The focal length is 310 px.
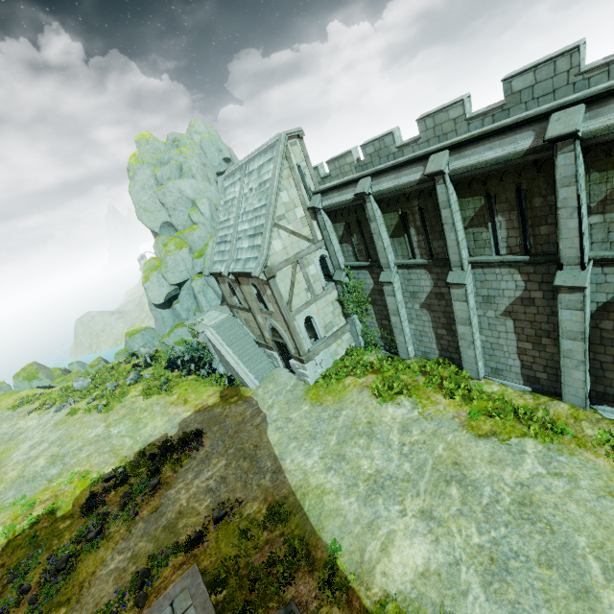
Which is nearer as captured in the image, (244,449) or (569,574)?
(569,574)

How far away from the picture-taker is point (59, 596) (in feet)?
40.0

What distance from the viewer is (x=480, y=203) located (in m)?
11.2

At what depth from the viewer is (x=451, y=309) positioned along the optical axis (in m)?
14.2

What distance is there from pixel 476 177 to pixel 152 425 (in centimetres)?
2342

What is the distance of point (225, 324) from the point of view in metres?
24.0

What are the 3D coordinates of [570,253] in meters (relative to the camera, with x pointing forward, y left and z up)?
(9.59, -8.23, 1.66)

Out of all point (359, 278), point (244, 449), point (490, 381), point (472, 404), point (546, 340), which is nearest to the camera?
point (546, 340)

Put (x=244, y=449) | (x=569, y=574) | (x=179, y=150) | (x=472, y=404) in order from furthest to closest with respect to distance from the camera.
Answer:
1. (x=179, y=150)
2. (x=244, y=449)
3. (x=472, y=404)
4. (x=569, y=574)

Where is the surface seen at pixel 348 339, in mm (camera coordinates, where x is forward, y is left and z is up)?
(20094, -2731, -2104)

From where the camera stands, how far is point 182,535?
12.6 meters

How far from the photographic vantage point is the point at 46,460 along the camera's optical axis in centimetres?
1991

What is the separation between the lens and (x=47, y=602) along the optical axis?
1214 centimetres

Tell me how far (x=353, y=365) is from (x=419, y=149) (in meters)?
12.0

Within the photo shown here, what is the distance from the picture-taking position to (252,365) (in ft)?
71.8

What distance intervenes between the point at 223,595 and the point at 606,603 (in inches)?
395

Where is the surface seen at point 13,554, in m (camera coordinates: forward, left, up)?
(14.78, 14.11, -11.94)

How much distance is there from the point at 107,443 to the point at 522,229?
25.7 meters

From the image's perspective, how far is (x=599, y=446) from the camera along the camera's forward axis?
393 inches

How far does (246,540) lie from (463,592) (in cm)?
729

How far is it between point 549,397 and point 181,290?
92.9 feet

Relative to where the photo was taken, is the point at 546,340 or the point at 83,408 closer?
the point at 546,340

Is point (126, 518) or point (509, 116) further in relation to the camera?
point (126, 518)
